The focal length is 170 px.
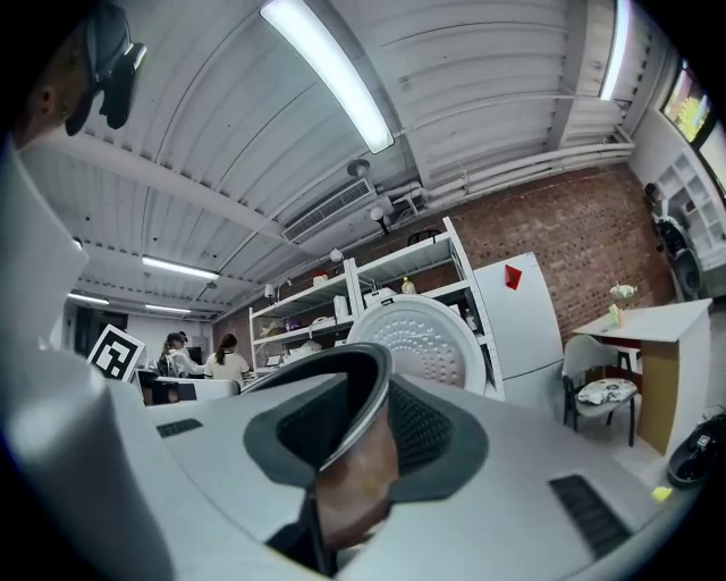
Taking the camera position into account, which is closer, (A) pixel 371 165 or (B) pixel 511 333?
(B) pixel 511 333

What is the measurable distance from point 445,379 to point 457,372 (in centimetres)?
2.4

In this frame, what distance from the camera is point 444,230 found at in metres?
1.90

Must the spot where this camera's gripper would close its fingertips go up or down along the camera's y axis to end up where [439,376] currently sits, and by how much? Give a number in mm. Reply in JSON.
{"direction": "down", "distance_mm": 85}

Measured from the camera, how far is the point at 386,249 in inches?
87.61

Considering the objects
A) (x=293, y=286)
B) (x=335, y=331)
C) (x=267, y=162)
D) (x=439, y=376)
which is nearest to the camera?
(x=439, y=376)

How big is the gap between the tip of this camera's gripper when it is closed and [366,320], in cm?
23.9

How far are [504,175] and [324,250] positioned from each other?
2.48 meters

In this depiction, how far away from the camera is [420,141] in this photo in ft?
3.94

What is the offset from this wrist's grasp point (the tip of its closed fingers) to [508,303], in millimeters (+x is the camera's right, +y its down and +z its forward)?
(1013, 33, 908)

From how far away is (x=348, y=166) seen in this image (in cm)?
117.4

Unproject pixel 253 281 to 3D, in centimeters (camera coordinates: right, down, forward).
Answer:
(-258.7, -21.7, 346.2)

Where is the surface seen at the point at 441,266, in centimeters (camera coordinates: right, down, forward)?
(84.2, -28.8, 183.5)

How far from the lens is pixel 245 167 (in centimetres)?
120.8

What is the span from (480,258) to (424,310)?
1.84m

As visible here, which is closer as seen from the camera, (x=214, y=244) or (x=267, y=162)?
(x=267, y=162)

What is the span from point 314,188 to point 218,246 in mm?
1789

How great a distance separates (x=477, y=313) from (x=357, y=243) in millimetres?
1689

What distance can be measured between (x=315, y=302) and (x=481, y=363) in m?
2.29

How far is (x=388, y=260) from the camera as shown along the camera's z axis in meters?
1.49

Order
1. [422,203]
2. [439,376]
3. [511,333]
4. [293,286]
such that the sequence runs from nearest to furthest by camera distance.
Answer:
[439,376], [511,333], [422,203], [293,286]

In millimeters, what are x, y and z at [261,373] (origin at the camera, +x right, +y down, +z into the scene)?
(-1557, 1212, 2136)

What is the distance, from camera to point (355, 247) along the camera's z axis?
238.7cm

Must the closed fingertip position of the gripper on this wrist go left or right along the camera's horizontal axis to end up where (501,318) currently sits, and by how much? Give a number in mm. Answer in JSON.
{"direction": "right", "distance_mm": 963}

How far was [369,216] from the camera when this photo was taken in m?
1.92

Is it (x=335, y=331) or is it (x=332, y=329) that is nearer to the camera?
(x=332, y=329)

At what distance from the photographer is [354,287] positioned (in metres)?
1.59
